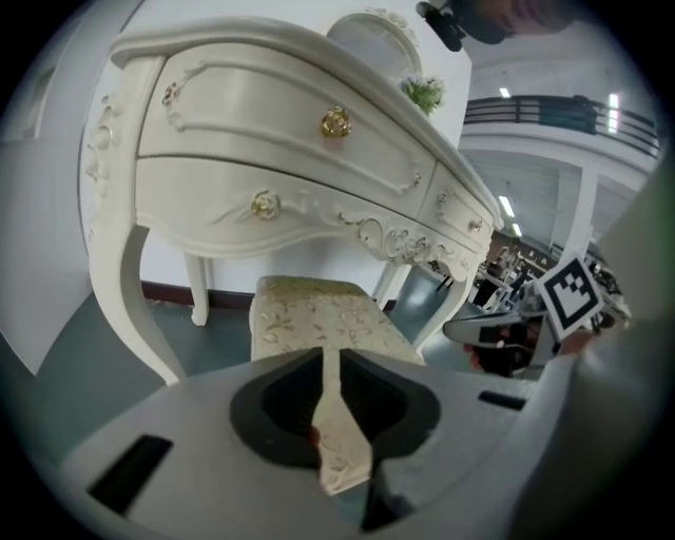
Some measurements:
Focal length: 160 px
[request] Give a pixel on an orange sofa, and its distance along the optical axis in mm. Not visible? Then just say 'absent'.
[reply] absent
[request] How far away does the spot at pixel (268, 134) sit from the point where this was shot in mm? A rough figure will do. Number only.
[reply] 112
[request] Does this frame include the seat? (Y/N)
[reply] Y
